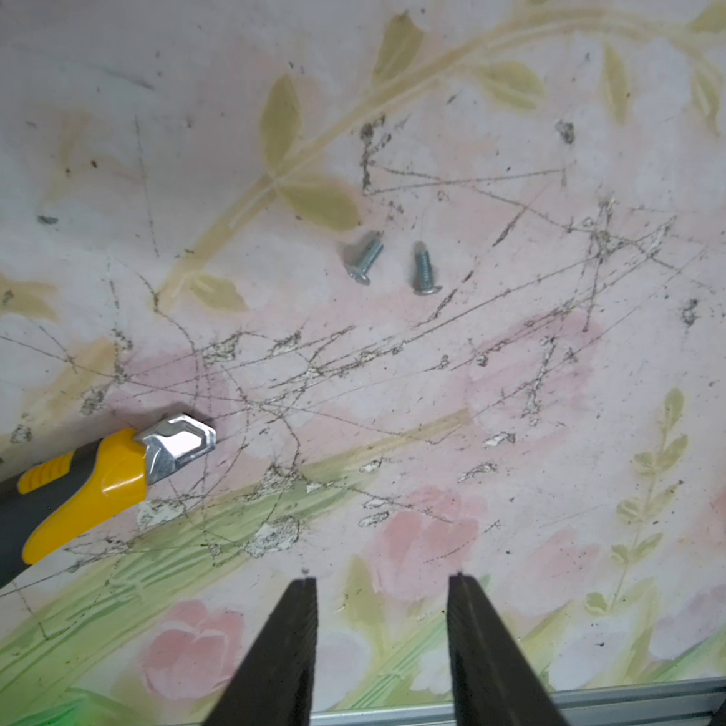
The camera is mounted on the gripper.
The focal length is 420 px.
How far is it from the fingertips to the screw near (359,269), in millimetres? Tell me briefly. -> Straight-line range from the fingertips to the screw near (359,269): 106 millimetres.
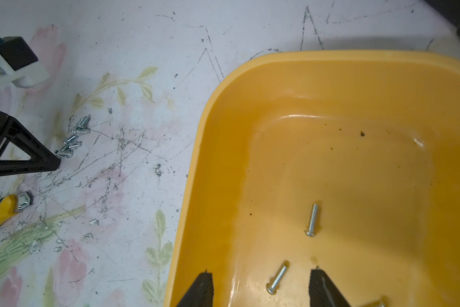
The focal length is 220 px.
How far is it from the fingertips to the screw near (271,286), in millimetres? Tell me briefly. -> Straight-line range from the fingertips to the screw near (271,286): 90 millimetres.
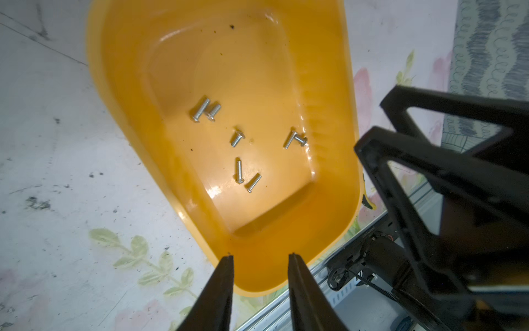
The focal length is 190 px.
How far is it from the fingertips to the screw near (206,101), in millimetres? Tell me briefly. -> Straight-line range from the fingertips to the screw near (206,101): 134 millimetres.
